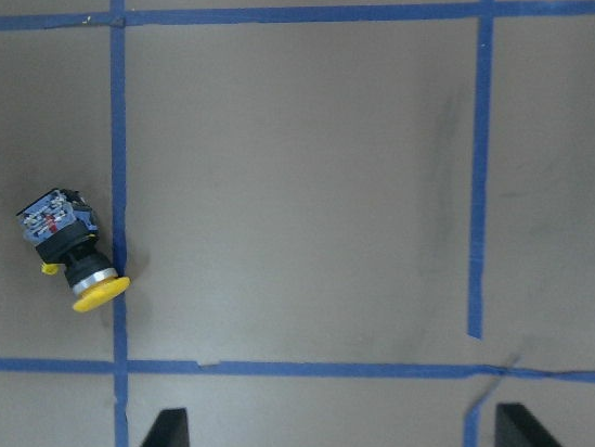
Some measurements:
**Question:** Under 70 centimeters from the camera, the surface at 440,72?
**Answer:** Yes

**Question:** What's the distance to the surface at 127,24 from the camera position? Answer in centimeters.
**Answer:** 34.1 centimeters

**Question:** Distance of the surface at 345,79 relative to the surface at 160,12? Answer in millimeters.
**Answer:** 131 millimeters

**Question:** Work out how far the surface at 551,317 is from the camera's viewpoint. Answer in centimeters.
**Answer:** 33.4 centimeters

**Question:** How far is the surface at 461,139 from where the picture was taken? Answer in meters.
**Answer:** 0.332 meters

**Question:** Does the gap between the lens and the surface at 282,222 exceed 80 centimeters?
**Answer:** No

